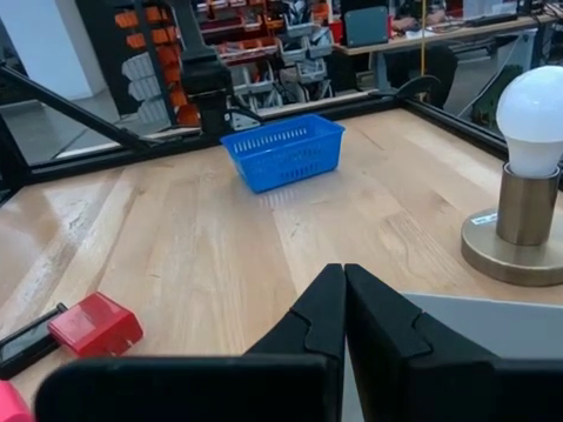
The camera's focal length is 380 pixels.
The estimated depth of the spot at column 524, row 35 from the camera is 112.2 inches.
The direct distance between the spot at column 369, row 128 and the spot at column 524, row 35 works out to 119.6 inches.
Measured point to point, the spot at column 438, row 38 and the spot at column 165, row 287 are 98.6 inches apart.
Seen from the camera, the spot at column 165, row 287 lies at a depth of 14.4 inches.
In this image, the depth of the spot at column 280, row 124 is roughly 23.8 inches.
For the spot at column 438, row 38 versus the spot at column 454, row 297, the deeper object is the spot at column 438, row 38.
